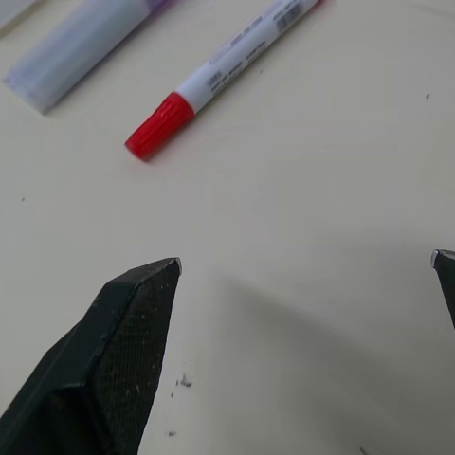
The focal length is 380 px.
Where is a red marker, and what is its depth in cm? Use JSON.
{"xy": [222, 72], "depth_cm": 16.7}
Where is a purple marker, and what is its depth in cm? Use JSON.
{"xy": [81, 44], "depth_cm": 18.0}
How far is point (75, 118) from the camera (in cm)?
18.1
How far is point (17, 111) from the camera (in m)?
0.19
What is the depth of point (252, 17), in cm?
18.9
